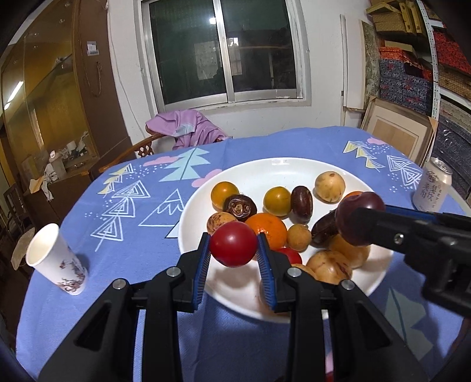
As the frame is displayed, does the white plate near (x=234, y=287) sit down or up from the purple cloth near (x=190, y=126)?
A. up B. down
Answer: B
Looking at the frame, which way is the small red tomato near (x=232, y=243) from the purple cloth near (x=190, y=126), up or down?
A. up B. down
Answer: B
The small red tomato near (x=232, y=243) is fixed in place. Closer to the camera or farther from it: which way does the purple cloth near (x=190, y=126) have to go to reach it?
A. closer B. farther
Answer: A
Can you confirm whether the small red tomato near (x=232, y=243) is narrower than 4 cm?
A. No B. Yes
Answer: B
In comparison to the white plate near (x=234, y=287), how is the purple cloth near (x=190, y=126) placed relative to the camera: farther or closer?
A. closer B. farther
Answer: B
